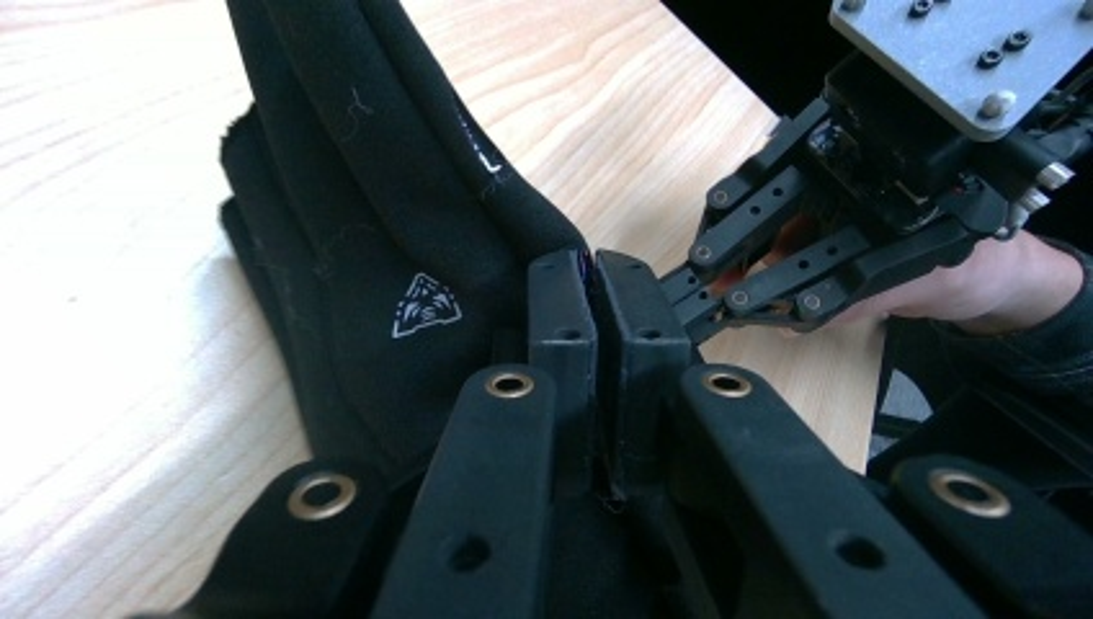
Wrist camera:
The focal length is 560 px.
How broad is the small white triangular logo? Answer in millimetres.
14 mm
